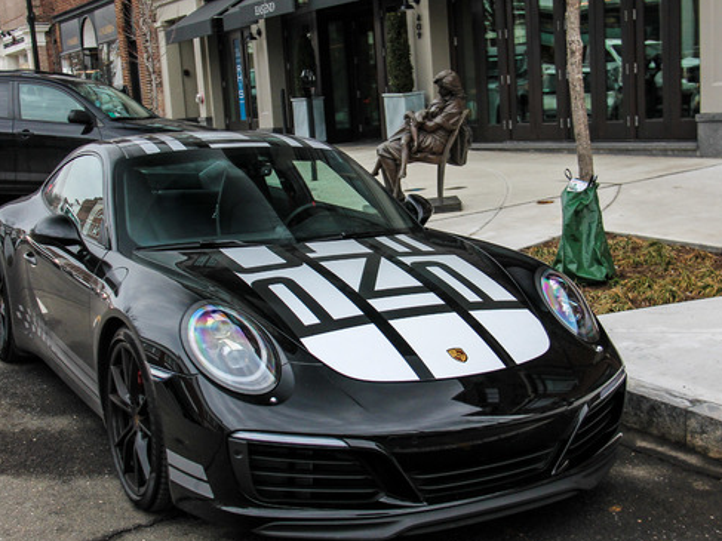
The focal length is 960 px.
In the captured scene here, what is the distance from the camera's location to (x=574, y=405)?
129 inches

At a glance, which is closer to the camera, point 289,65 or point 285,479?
point 285,479

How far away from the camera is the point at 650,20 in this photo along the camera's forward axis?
12278 mm

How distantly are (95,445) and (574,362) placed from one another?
2.26 meters

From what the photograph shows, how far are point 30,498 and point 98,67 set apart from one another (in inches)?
1101

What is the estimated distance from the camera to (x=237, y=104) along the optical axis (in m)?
23.3

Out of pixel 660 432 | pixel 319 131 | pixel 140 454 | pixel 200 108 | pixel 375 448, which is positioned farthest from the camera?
pixel 200 108

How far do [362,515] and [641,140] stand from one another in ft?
34.7

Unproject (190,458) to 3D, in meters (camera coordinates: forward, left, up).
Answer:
(3.23, 0.58, -0.64)

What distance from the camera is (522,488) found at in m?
3.18

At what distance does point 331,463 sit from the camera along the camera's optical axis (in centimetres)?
302

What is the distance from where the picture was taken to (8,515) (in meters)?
3.70

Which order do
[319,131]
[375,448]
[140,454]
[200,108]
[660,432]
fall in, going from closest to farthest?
[375,448] → [140,454] → [660,432] → [319,131] → [200,108]

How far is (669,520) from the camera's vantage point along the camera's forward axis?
136 inches

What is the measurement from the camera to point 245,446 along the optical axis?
10.0ft

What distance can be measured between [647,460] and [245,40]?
19.4 meters

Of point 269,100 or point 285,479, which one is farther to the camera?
point 269,100

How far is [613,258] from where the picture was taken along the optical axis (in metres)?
7.50

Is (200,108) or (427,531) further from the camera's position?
(200,108)

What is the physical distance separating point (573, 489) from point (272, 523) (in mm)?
1038

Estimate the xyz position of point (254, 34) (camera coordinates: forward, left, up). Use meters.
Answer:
(21.07, 2.33, 5.14)

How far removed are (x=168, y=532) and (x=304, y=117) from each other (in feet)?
54.9

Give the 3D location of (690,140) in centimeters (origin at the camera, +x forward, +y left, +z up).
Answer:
(1196, -408, 162)
